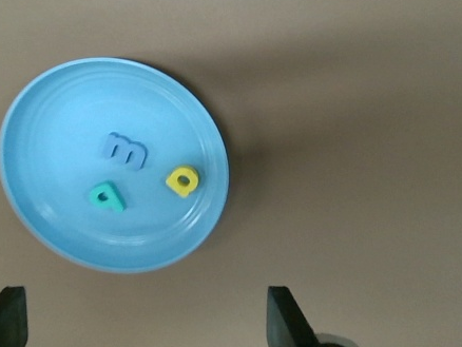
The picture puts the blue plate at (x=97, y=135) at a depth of 0.356 m.
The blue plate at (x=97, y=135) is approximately 0.196 m in width.
